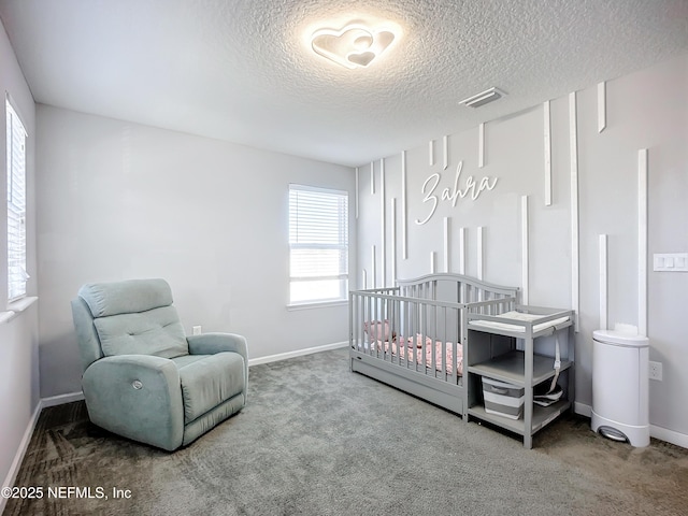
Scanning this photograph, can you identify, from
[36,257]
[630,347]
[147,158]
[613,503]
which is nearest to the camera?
[613,503]

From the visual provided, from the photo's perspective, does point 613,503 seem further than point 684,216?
No

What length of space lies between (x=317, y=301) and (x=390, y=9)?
3.21 meters

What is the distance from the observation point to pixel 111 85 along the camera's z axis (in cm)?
237

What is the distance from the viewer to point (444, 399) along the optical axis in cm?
256

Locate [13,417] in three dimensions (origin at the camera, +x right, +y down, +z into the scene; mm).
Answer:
(-1798, 868, 1854)

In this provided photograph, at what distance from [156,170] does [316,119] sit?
1.56m

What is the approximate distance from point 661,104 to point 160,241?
3952 millimetres

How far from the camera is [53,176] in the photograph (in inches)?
106

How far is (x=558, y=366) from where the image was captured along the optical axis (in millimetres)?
2309

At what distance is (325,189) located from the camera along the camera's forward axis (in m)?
4.32

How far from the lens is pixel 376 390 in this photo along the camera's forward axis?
2963 millimetres

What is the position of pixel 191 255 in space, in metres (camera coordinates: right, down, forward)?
(-1.50, -0.03, 3.36)

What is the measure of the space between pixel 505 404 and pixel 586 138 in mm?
1980

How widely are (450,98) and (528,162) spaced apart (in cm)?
86

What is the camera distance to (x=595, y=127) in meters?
2.44

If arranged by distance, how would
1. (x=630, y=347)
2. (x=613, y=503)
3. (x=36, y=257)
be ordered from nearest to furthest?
(x=613, y=503) → (x=630, y=347) → (x=36, y=257)

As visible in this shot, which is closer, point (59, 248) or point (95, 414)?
point (95, 414)

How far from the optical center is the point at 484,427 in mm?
2322

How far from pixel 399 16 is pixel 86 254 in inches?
115

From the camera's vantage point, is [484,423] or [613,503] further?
[484,423]

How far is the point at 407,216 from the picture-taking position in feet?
12.9

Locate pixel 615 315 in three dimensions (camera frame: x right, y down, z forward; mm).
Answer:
(1862, 395, 2338)
